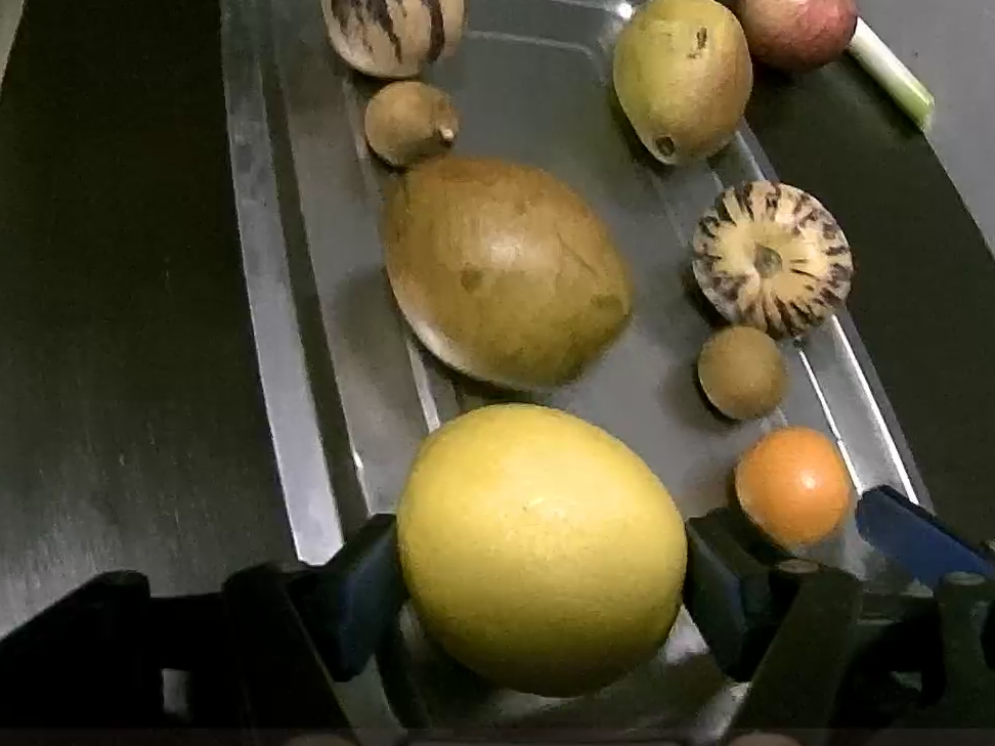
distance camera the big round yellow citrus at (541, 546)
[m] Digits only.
0.117
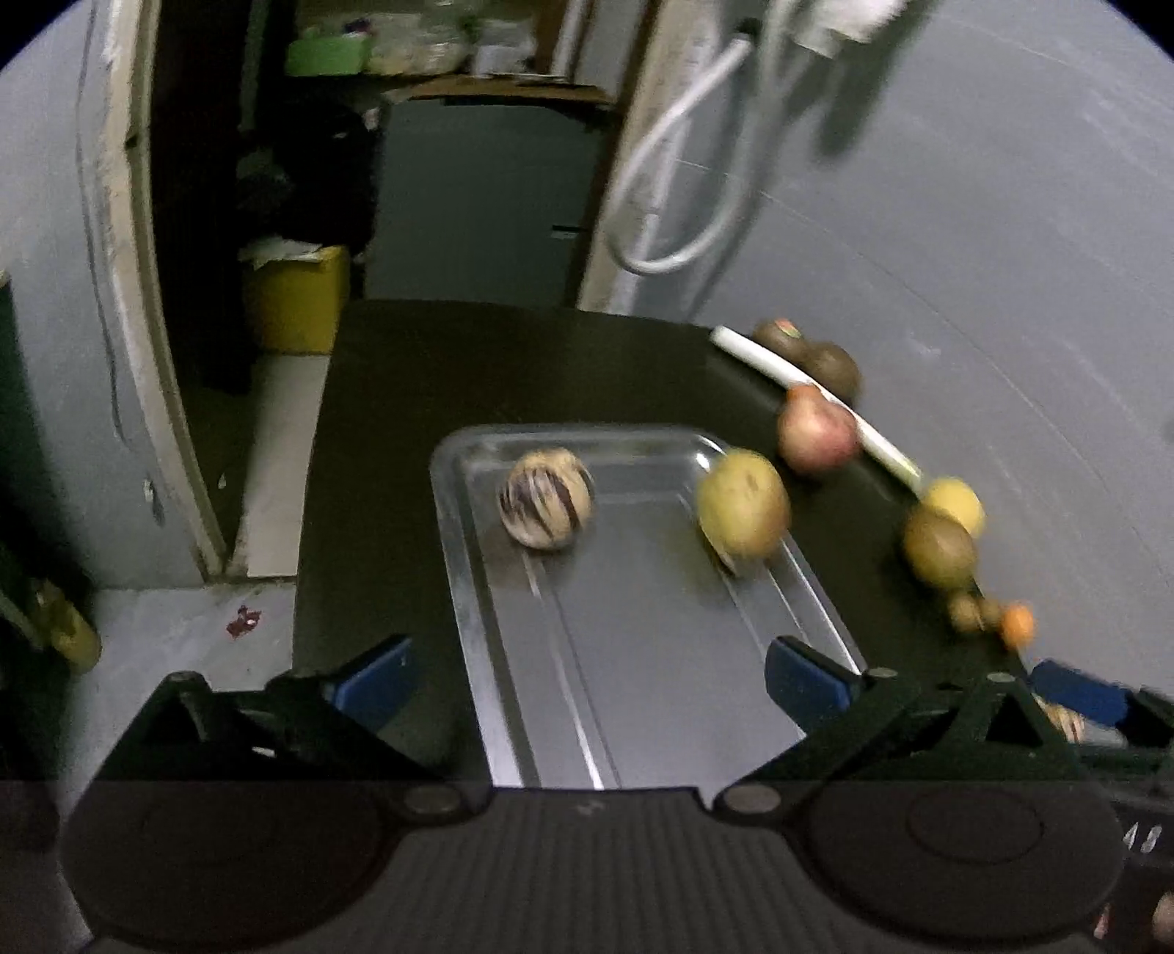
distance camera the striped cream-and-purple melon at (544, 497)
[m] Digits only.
0.263
